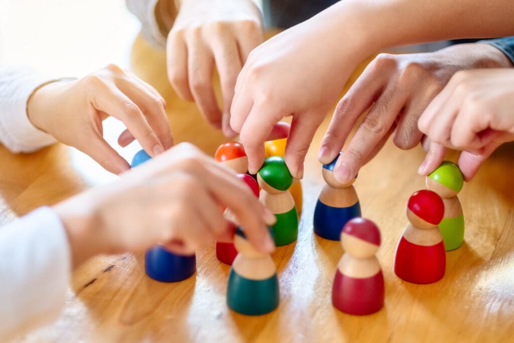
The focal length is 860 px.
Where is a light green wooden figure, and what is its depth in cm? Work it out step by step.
Pixel: (453, 206)
Edges: (443, 161), (455, 248)
Apparent size = sqrt((455 - 443)^2 + (248 - 161)^2) = 88 px
True size ≈ 6.7 cm
Distance from the camera = focal length * true size / apparent size = 860 * 6.7 / 88 = 65.5 cm
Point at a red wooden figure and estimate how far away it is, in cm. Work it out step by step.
Pixel: (359, 269)
Edges: (358, 314), (361, 218)
Apparent size = sqrt((361 - 358)^2 + (314 - 218)^2) = 96 px
True size ≈ 6.6 cm
Distance from the camera = focal length * true size / apparent size = 860 * 6.6 / 96 = 59.1 cm
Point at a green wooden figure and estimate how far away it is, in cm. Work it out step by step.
Pixel: (278, 199)
Edges: (269, 156), (289, 243)
Apparent size = sqrt((289 - 269)^2 + (243 - 156)^2) = 89 px
True size ≈ 6.8 cm
Distance from the camera = focal length * true size / apparent size = 860 * 6.8 / 89 = 65.7 cm
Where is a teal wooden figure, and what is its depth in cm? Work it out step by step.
Pixel: (251, 279)
Edges: (239, 227), (257, 315)
Apparent size = sqrt((257 - 239)^2 + (315 - 227)^2) = 90 px
True size ≈ 6.2 cm
Distance from the camera = focal length * true size / apparent size = 860 * 6.2 / 90 = 59.2 cm
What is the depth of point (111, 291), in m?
0.613
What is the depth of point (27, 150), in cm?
78.4
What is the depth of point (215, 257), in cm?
65.5
